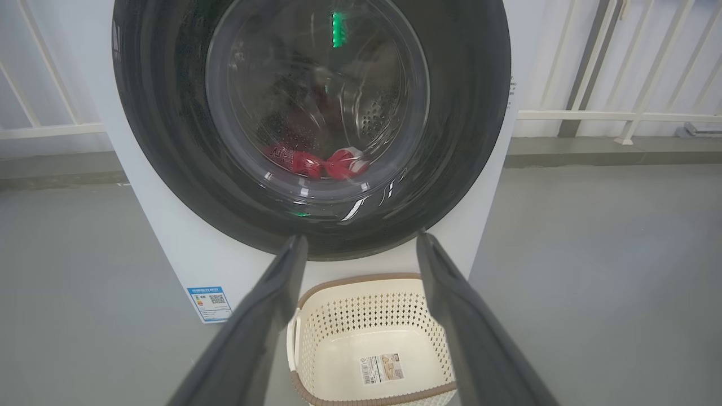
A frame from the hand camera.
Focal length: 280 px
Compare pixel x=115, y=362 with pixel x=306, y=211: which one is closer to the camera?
Pixel x=306, y=211.
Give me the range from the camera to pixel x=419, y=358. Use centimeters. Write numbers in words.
Fifty-five centimetres.
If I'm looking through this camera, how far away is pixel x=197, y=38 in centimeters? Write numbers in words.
Thirty centimetres.
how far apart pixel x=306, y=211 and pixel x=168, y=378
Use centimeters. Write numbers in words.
Forty-four centimetres.
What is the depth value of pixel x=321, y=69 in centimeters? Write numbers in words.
Forty centimetres.
